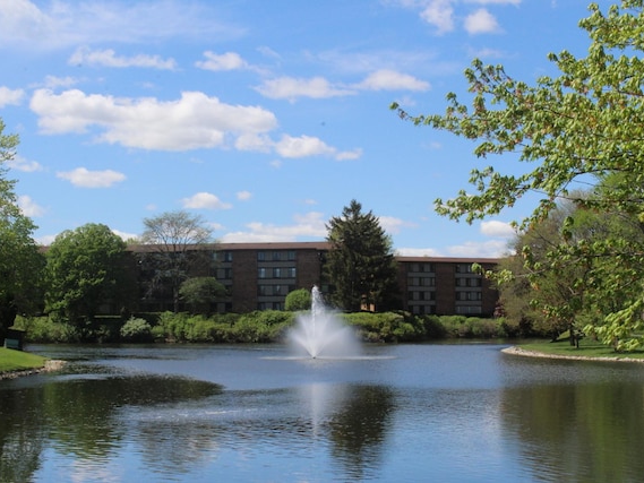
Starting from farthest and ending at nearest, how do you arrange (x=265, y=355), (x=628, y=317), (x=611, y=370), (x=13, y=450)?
(x=265, y=355)
(x=611, y=370)
(x=13, y=450)
(x=628, y=317)

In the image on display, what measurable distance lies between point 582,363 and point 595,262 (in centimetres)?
4197

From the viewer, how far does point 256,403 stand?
2803 cm

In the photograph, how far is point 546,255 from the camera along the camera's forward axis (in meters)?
9.66

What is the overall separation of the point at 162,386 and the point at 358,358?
2402 cm

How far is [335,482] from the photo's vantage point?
15197 millimetres

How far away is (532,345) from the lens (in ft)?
232

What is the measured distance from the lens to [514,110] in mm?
10107

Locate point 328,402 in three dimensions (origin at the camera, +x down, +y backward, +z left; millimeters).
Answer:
(6179, -28482, -259)

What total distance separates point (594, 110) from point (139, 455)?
1333 cm

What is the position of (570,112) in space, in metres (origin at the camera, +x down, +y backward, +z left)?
(-1.71, -9.91, -3.31)

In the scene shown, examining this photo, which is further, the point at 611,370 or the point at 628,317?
the point at 611,370

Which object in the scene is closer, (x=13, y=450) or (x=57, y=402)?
(x=13, y=450)

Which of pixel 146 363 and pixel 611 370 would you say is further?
pixel 146 363

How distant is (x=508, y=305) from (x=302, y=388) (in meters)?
42.0

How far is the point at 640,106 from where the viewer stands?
8.37 meters

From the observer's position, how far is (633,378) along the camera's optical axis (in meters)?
37.7

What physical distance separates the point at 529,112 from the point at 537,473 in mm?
9142

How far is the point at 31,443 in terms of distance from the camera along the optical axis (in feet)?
62.9

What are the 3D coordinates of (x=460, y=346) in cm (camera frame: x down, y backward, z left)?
(1079, -7627, -1415)

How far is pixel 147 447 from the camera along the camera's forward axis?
62.2 ft

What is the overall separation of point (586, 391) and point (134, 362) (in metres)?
32.5

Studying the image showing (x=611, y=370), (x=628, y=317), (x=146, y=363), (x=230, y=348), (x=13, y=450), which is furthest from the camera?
(x=230, y=348)
